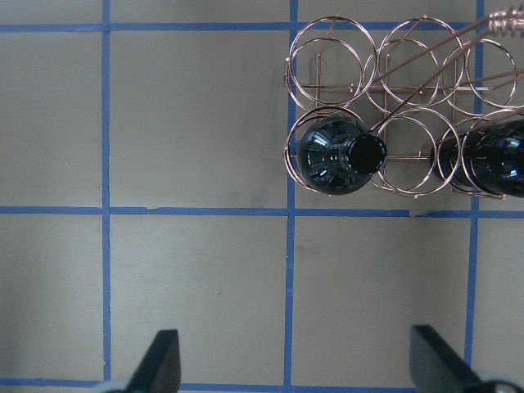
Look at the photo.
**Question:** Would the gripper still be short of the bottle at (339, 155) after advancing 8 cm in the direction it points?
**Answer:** Yes

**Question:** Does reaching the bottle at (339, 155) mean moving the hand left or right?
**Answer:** For the bottle at (339, 155), it's right.

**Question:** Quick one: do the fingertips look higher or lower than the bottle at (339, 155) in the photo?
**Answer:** In the photo, the fingertips appear lower than the bottle at (339, 155).

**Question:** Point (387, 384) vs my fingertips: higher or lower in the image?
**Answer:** In the image, point (387, 384) appears lower than the fingertips.

